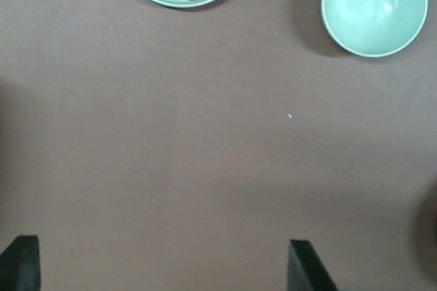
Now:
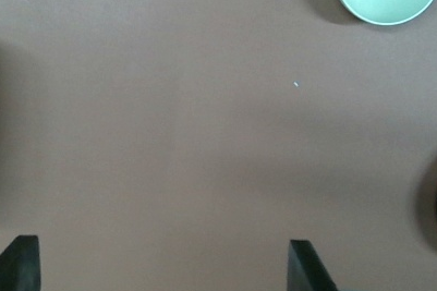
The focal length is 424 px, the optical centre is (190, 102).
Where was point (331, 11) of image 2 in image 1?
[322, 44]
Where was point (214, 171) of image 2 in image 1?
[211, 204]
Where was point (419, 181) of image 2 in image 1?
[417, 210]
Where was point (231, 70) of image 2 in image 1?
[226, 103]
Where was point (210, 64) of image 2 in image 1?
[205, 98]
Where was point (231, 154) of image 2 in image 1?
[228, 186]
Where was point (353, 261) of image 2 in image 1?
out of view
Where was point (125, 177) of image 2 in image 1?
[123, 210]
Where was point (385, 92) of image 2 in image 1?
[378, 121]
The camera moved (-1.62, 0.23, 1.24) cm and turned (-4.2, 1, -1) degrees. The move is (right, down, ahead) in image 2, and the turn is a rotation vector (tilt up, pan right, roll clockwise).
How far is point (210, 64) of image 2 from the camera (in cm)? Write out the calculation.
In image 1: (205, 98)
Lens distortion: small
Corrected for the turn = (205, 98) rotated by (4.2, -1, 1) degrees = (198, 67)
Parallax in x = 198 - 210 = -12 px
Pixels from centre = 198 - 190 = 8 px
Depth = (focal length × move right - pixels from centre × move ahead) / parallax = (424 × (-1.62) - 8 × 1.24) / (-12) = (-686.88 - 9.92) / (-12) = -696.8 / (-12) = 58.1 cm
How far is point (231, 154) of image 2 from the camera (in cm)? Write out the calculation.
In image 1: (228, 186)
Lens distortion: small
Corrected for the turn = (228, 186) rotated by (4.2, -1, 1) degrees = (219, 155)
Parallax in x = 219 - 231 = -12 px
Pixels from centre = 219 - 190 = 29 px
Depth = (focal length × move right - pixels from centre × move ahead) / parallax = (424 × (-1.62) - 29 × 1.24) / (-12) = (-686.88 - 35.96) / (-12) = -722.84 / (-12) = 60.2 cm
